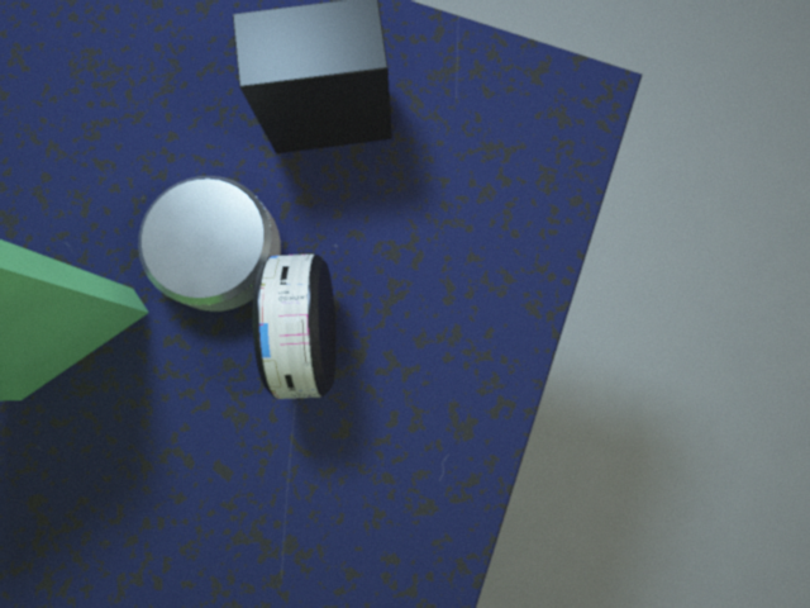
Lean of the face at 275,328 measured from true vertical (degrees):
82 deg
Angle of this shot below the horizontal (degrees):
81 deg
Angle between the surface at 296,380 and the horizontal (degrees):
52 deg
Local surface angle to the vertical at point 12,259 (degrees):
0 deg
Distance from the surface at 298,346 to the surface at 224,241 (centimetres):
10.2 cm
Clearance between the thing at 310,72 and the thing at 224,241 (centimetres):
3.7 cm
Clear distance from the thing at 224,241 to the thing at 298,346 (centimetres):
0.7 cm
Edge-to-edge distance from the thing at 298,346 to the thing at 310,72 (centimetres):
8.7 cm
